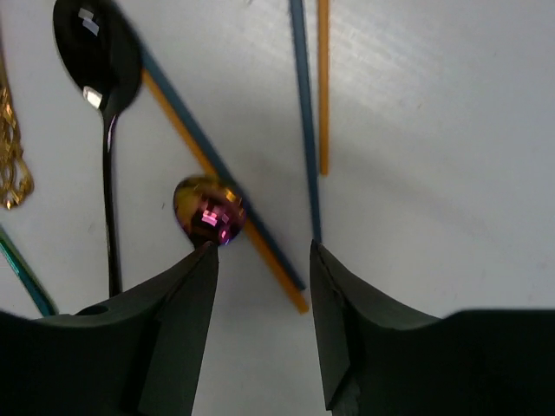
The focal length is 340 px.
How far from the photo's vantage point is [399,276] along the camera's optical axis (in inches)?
7.97

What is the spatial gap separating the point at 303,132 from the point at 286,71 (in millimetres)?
31

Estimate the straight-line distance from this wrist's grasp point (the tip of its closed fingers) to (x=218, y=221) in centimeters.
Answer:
3.2

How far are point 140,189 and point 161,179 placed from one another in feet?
0.045

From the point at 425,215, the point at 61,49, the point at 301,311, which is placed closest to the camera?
the point at 61,49

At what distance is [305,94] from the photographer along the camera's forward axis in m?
0.170

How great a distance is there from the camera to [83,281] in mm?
212

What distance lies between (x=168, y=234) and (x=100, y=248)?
0.146 ft

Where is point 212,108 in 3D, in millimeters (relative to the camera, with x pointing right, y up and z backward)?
(-34, 54, -175)

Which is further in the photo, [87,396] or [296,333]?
[296,333]

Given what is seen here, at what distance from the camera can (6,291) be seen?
216mm

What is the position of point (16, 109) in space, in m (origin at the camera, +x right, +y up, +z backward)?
(-0.139, 0.055, -0.178)

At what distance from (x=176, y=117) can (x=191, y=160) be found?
2.4 cm

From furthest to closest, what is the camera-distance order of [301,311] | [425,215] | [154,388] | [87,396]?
[301,311], [425,215], [154,388], [87,396]

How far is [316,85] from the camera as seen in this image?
0.169m

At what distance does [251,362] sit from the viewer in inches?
8.96

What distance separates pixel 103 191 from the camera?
0.191m

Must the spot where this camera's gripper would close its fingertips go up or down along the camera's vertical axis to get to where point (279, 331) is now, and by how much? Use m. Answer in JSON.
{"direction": "down", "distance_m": 0.060}

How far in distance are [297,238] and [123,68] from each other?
0.124m

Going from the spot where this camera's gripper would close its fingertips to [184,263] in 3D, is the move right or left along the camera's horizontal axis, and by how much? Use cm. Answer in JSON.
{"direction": "left", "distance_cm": 2.6}

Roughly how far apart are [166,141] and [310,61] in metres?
0.085

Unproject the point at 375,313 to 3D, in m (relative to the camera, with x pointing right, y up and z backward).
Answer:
(0.022, -0.022, -0.075)

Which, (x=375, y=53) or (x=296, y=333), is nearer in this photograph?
(x=375, y=53)

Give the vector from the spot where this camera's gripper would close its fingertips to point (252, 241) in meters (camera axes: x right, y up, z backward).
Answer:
(-0.008, 0.000, -0.049)

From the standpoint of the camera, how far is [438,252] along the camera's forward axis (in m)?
0.197

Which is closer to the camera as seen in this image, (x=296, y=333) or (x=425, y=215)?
(x=425, y=215)

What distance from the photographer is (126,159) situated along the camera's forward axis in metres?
0.185
